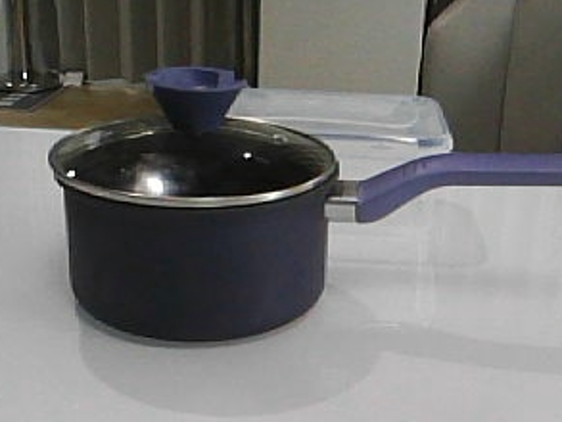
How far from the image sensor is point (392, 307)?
0.597 meters

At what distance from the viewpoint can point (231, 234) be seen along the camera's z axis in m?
0.523

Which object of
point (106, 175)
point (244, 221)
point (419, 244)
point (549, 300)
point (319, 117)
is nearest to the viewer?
point (244, 221)

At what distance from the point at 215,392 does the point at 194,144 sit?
0.180 metres

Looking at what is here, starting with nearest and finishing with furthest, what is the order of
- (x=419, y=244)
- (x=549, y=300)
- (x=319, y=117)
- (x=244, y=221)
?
1. (x=244, y=221)
2. (x=549, y=300)
3. (x=419, y=244)
4. (x=319, y=117)

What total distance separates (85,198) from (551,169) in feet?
0.910

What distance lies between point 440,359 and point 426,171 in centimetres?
11.8

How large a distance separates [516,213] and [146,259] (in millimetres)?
358

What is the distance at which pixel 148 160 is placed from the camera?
0.598m

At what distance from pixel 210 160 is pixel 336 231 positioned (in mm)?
152

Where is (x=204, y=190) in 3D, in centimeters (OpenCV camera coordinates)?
(-4.6, -1.2, 57.2)

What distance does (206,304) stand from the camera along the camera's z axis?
0.536 meters

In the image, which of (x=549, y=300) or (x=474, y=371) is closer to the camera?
(x=474, y=371)

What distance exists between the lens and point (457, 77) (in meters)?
1.593

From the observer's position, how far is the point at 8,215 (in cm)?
72.2

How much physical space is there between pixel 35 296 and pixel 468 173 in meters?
0.280

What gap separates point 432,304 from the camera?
0.605m

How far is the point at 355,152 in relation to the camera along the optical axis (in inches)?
28.73

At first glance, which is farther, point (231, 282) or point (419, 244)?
point (419, 244)

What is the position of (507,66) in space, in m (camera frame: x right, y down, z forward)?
(0.385, -0.245, 1.617)

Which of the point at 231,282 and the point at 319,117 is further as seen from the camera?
the point at 319,117

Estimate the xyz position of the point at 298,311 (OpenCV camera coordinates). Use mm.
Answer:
(11, 62, 577)

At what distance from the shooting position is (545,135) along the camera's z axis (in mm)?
1637
